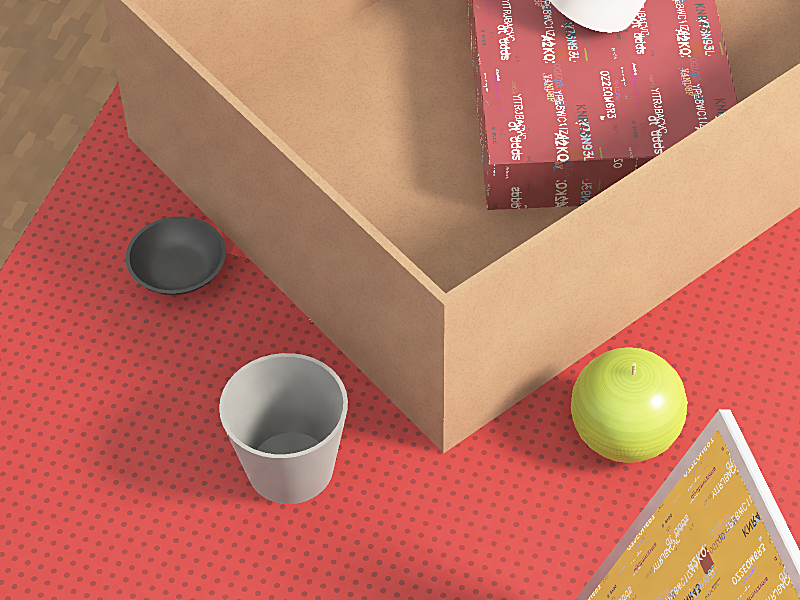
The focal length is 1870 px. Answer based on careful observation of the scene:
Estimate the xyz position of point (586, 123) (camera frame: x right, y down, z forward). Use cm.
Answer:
(14.4, -13.6, 144.8)

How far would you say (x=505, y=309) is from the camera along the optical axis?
1253 millimetres

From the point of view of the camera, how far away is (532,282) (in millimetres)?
1254

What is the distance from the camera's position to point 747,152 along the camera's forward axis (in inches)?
52.93

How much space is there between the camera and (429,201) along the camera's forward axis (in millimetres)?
1472

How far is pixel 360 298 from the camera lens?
51.29 inches

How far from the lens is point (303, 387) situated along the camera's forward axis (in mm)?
1304

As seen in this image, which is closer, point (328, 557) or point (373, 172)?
point (328, 557)

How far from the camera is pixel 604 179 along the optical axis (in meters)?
1.443

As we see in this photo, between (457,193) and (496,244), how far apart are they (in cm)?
6.0

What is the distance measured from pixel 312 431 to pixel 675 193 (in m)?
0.306

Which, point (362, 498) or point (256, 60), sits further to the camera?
point (256, 60)

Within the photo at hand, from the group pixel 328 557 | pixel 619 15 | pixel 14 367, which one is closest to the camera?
pixel 328 557

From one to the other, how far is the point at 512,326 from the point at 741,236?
0.819 ft

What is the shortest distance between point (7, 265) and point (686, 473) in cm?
58.6

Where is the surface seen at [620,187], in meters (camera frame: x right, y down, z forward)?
(0.148, -0.075, 1.255)

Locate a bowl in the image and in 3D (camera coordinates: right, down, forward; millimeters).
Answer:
(175, 255), at (-173, -34, 1440)

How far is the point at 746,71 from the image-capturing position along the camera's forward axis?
61.27 inches
